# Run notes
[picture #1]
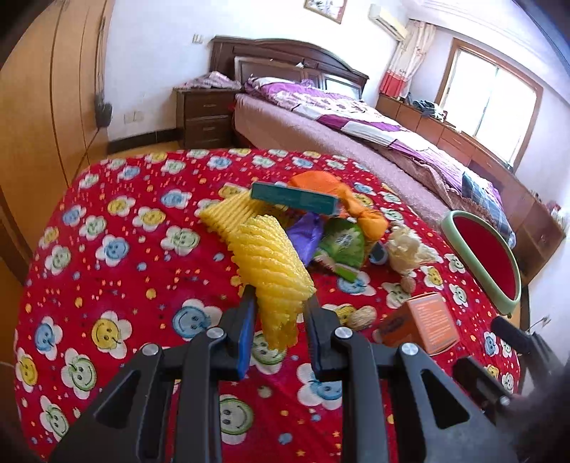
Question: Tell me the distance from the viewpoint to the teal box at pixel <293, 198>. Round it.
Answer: 8 inches from the camera.

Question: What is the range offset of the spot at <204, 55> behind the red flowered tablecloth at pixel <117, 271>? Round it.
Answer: Depth difference is 44 inches.

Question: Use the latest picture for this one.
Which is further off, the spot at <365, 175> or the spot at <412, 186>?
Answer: The spot at <412, 186> sits farther back.

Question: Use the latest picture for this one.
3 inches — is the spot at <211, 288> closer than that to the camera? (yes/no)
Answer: No

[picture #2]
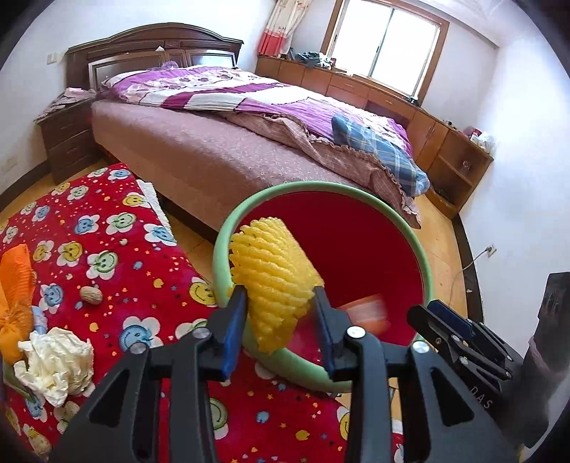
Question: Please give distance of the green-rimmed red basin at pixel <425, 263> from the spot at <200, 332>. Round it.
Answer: Approximately 10 inches.

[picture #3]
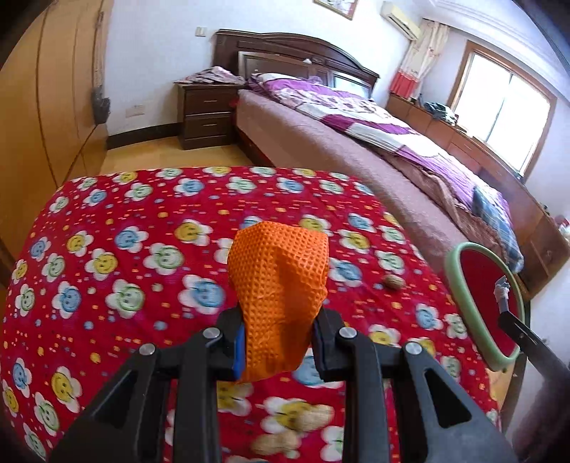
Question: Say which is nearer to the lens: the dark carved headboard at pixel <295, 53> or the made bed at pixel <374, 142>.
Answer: It looks like the made bed is nearer.

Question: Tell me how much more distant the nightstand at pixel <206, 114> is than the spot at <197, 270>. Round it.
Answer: The gap is 46 inches.

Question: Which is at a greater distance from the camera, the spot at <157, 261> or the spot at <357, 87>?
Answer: The spot at <357, 87>, I'd say.

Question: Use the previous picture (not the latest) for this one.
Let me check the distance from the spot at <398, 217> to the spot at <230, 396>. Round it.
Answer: approx 11 inches

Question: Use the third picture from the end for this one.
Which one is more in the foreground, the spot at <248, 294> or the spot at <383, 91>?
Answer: Pretty sure it's the spot at <248, 294>.

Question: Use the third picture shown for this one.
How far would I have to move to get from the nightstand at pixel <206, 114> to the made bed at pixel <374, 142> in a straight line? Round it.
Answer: Around 46 inches.

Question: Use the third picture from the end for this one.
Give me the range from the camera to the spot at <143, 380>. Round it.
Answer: Maybe 2 inches.

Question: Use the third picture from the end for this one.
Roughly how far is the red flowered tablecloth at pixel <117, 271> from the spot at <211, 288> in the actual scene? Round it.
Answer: Around 4 inches, point to point.

